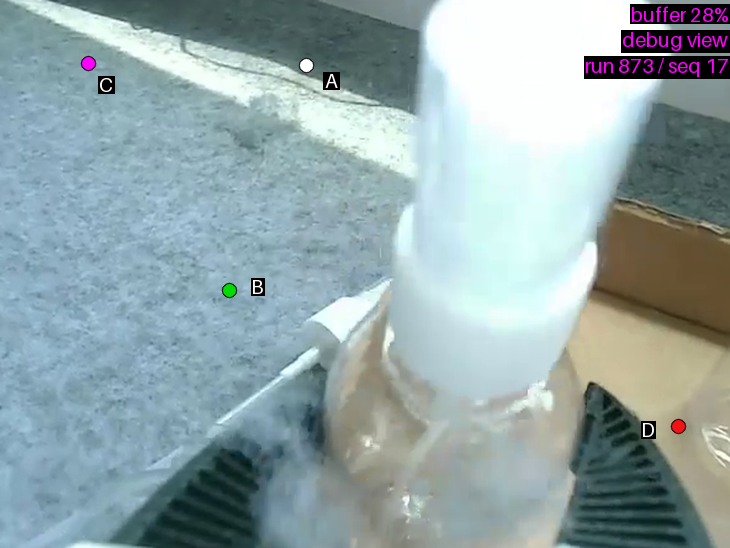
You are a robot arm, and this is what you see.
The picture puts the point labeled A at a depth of 35.2 centimetres.
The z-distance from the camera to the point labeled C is 34.6 centimetres.
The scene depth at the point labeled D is 17.7 centimetres.
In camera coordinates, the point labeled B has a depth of 21.8 centimetres.
